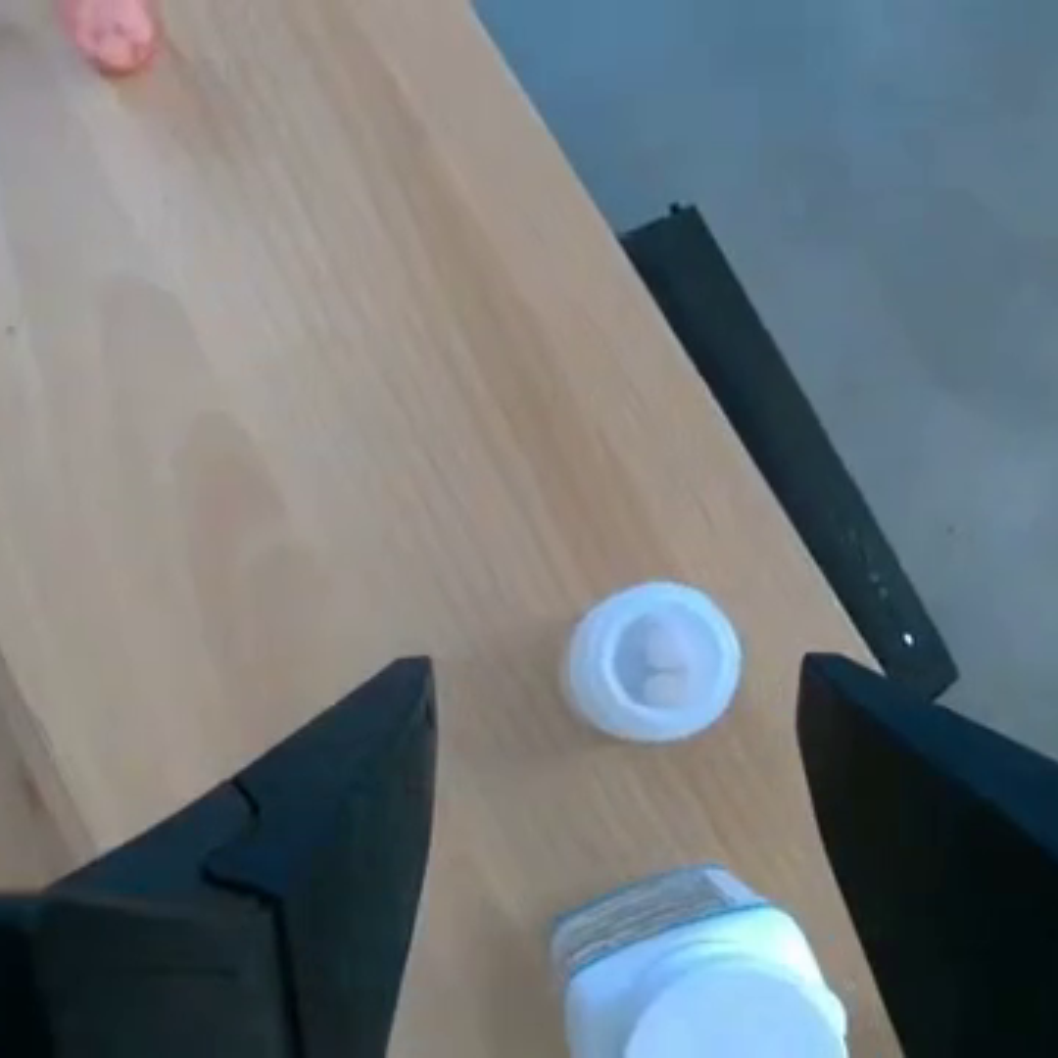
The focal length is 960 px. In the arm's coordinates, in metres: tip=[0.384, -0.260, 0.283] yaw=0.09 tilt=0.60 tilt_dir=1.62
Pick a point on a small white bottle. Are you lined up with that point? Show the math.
Small white bottle: pixel (683, 959)
Where the gripper would land if lowered straight down: (566, 733)
Offset right in the image ≈ 0.015 m
Offset up in the image ≈ -0.041 m
Image right, in the arm's axes = (cos(yaw), sin(yaw)) = (cos(0.09), sin(0.09)) = (0.996, 0.090)
Image up, in the arm's axes = (-sin(yaw), cos(yaw)) = (-0.090, 0.996)
Move = offset right · image right + offset up · image up = 0.015 · (0.996, 0.090) + (-0.041) · (-0.090, 0.996) = (0.019, -0.039) m
Goal = tip + move = (0.384, -0.260) + (0.019, -0.039) = (0.403, -0.299) m
Distance to move = √(0.019² + (-0.039)²) = 0.043 m
Lined up (within 0.02 m)? 0.043 ≥ 0.02, so no
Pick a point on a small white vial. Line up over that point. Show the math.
Small white vial: pixel (650, 662)
Where the gripper would land if lowered straight down: (566, 733)
Offset right in the image ≈ 0.014 m
Offset up in the image ≈ 0.012 m
Image right, in the arm's axes = (cos(yaw), sin(yaw)) = (cos(0.09), sin(0.09)) = (0.996, 0.090)
Image up, in the arm's axes = (-sin(yaw), cos(yaw)) = (-0.090, 0.996)
Move = offset right · image right + offset up · image up = 0.014 · (0.996, 0.090) + 0.012 · (-0.090, 0.996) = (0.013, 0.013) m
Goal = tip + move = (0.384, -0.260) + (0.013, 0.013) = (0.397, -0.247) m
Distance to move = √(0.013² + 0.013²) = 0.018 m
Already lined up (within 0.02 m)? 0.018 < 0.02, so yes
